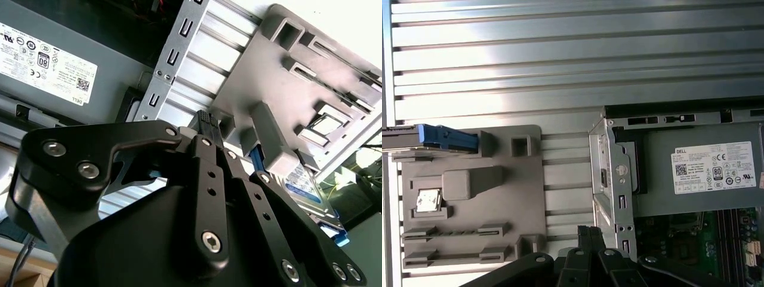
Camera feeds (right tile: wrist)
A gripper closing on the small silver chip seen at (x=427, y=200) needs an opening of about three centimetres.
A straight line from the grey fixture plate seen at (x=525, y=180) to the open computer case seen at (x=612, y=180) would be twenty centimetres long.
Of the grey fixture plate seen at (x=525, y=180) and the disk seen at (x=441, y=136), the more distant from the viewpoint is the grey fixture plate.
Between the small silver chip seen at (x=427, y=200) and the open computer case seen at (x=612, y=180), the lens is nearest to the open computer case.
